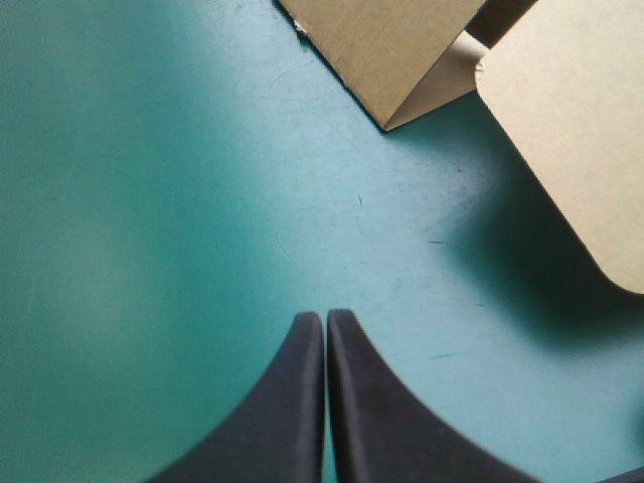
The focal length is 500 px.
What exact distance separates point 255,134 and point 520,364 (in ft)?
0.685

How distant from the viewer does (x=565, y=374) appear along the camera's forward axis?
23.5cm

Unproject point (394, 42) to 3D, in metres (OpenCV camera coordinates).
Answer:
(0.048, -0.109, 0.311)

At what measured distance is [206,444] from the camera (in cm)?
6.8

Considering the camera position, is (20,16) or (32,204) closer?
(32,204)

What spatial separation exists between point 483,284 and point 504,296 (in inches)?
0.46

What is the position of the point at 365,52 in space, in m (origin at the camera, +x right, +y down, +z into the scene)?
(0.032, -0.109, 0.330)

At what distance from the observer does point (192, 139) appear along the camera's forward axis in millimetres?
334

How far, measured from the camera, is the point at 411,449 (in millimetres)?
64

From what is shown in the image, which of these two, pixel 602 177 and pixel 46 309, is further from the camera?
pixel 46 309

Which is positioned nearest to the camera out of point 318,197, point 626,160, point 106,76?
point 626,160

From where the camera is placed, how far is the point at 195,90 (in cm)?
35.9

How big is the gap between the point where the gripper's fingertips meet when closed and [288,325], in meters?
0.142

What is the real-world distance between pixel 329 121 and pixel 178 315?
157mm

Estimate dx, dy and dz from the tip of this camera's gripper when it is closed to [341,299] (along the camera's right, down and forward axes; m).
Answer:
(0.011, 0.012, 0.144)

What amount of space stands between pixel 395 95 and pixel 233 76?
4.89 inches

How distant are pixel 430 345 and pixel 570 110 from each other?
0.125 m

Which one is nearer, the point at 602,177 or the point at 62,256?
the point at 602,177

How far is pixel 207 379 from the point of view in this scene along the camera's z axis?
248 mm

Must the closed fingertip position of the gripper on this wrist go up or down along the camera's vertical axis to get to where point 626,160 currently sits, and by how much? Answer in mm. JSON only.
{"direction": "up", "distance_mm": 53}

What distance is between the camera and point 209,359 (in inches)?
9.96

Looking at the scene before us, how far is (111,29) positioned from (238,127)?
0.160m

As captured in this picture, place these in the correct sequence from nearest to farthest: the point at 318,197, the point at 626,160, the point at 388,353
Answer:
the point at 626,160 → the point at 388,353 → the point at 318,197

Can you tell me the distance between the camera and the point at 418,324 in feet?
0.832

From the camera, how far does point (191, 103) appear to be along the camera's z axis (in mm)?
353

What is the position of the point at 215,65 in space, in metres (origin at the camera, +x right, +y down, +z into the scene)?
(-0.076, -0.112, 0.371)

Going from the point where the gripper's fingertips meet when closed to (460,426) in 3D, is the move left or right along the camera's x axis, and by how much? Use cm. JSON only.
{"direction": "right", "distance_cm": 6.3}
